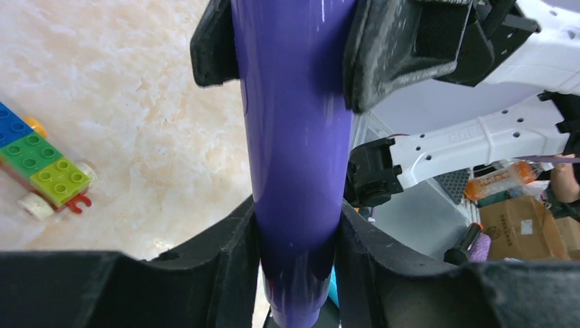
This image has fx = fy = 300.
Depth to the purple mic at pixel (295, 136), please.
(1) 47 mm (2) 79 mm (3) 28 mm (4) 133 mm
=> 2
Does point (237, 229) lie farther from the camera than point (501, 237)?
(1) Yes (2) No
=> 2
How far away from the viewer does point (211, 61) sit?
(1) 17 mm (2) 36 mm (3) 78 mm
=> 3
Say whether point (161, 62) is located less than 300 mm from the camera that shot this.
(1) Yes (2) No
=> 2
